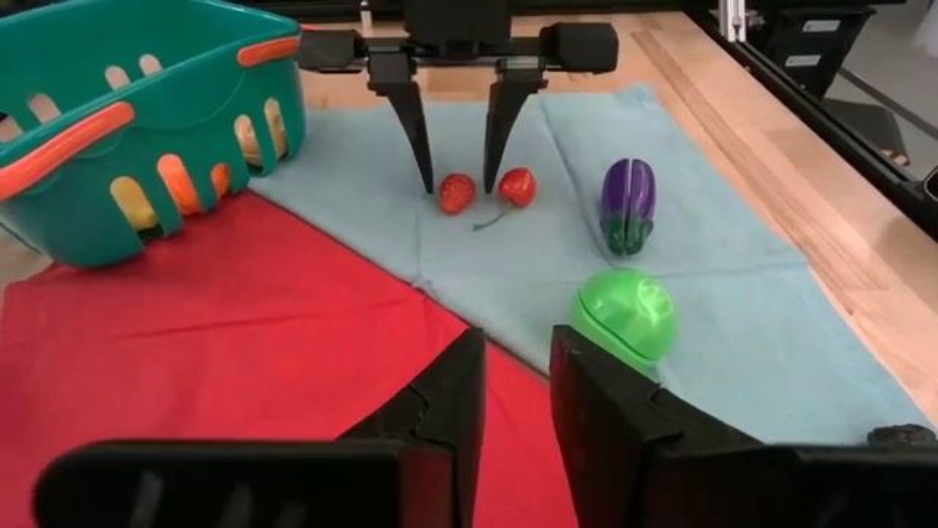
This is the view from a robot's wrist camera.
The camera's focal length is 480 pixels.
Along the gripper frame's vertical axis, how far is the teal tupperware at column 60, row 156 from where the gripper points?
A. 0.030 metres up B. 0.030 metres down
A.
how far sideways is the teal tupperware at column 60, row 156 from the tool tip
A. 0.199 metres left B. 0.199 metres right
A.
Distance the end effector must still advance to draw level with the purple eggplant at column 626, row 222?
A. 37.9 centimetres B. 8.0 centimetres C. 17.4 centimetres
C.
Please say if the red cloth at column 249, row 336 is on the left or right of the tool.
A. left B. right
A.
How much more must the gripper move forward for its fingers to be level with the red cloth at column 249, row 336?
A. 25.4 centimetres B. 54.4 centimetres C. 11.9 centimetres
C.
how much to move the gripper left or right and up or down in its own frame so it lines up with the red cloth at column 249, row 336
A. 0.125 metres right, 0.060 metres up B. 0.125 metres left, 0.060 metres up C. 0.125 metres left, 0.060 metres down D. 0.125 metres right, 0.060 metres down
C.
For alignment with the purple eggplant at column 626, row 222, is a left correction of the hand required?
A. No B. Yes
A.
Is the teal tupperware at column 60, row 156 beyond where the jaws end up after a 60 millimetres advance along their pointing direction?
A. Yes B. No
A.
